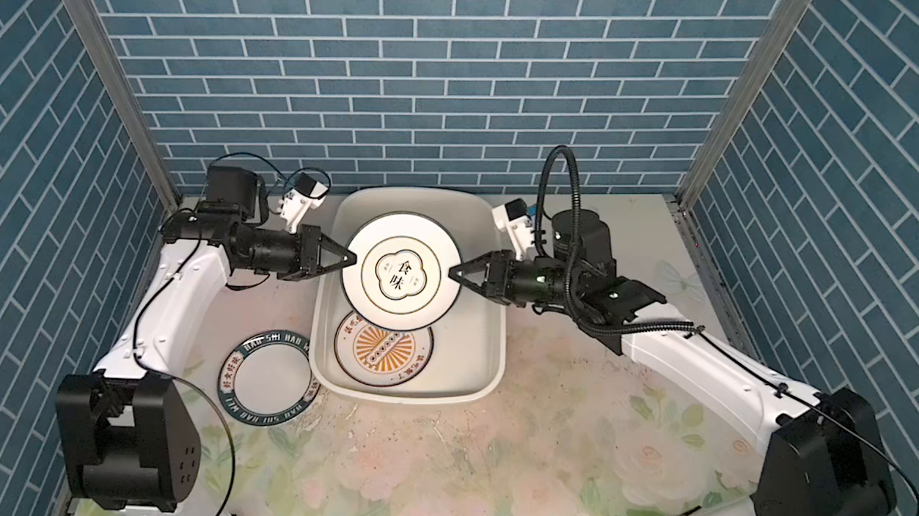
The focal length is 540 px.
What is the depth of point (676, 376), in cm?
55.1
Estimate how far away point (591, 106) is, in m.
1.086
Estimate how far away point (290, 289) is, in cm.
107.8
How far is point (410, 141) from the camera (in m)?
1.156
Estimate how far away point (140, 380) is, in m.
0.453
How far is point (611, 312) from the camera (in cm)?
61.0
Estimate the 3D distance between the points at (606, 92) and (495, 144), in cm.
24.1
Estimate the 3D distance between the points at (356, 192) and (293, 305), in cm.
26.4
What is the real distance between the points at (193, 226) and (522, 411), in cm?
61.6
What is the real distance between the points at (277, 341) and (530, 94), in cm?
67.9
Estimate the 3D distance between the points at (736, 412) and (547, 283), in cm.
26.3
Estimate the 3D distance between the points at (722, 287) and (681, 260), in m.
0.107
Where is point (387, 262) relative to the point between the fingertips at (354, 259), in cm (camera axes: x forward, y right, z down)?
0.2, 4.8, 0.5
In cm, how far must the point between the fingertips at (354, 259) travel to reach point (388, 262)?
5.0
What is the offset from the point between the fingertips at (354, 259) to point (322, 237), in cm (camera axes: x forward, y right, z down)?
-4.1, -4.1, -3.2
